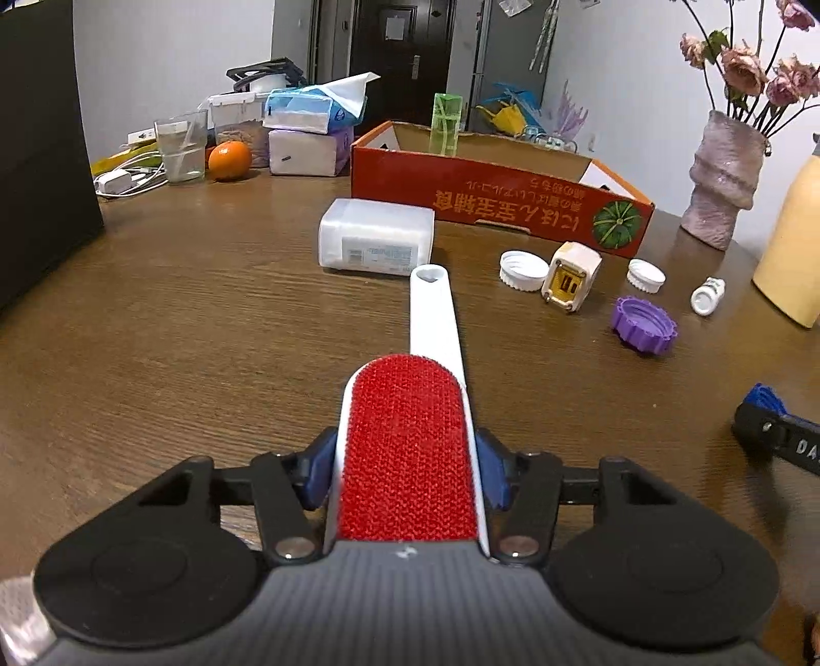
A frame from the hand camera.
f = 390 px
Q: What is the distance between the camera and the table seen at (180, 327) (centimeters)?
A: 22.2cm
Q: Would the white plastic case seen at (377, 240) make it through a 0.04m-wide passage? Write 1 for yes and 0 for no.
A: 0
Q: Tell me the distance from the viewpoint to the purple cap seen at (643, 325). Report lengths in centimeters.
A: 25.3cm
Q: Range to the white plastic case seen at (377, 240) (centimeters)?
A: 25.5cm
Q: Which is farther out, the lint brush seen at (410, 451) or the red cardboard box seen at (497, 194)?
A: The red cardboard box
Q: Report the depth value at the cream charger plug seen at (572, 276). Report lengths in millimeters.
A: 259mm
